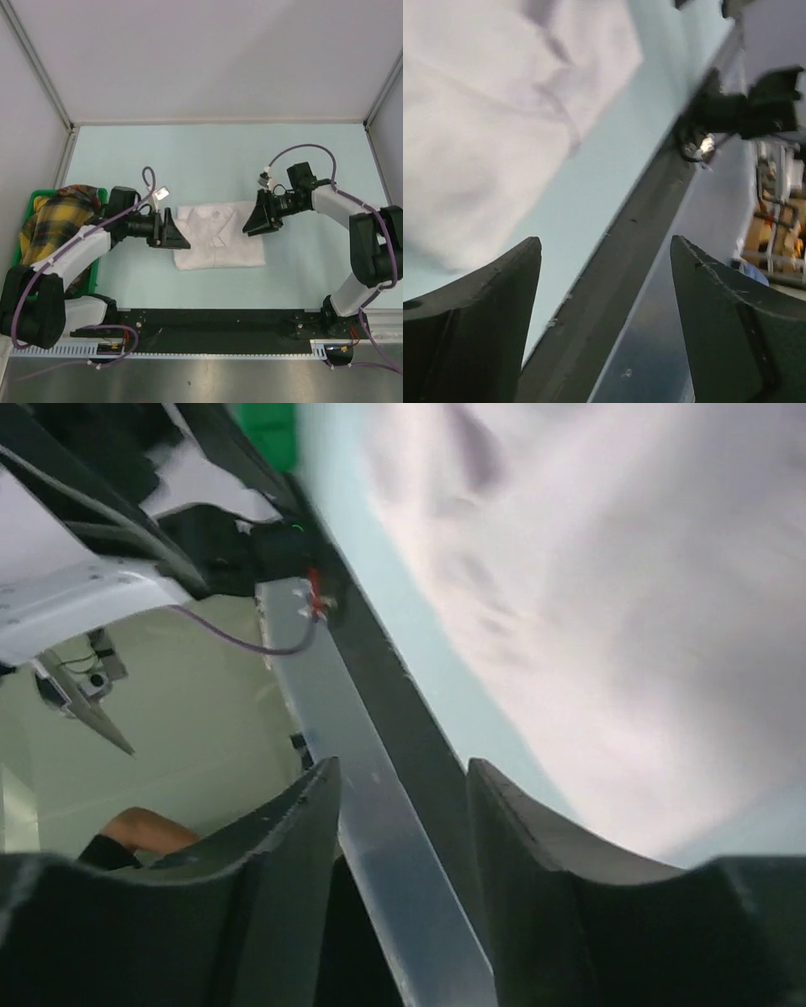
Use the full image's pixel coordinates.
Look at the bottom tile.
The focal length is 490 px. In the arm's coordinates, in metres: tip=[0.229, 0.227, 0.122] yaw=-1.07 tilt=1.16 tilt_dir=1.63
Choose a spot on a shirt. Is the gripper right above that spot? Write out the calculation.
Shirt: pixel (604, 592)
Going straight down, the gripper lands at: (625, 702)
Gap right in the image ≈ -0.013 m
Gap up in the image ≈ 0.039 m
Image right, in the arm's axes = (cos(yaw), sin(yaw)) = (cos(-1.07), sin(-1.07)) = (0.480, -0.877)
Image up, in the arm's axes = (-sin(yaw), cos(yaw)) = (0.877, 0.480)
Move = gap right × image right + gap up × image up = -0.013 × (0.480, -0.877) + 0.039 × (0.877, 0.480) = (0.028, 0.030) m
Target = tip + move = (0.229, 0.227) + (0.028, 0.030) = (0.257, 0.257) m
Distance to move = √(0.028² + 0.030²) = 0.041 m
Lined up (within 0.02 m)? 0.041 ≥ 0.02, so no
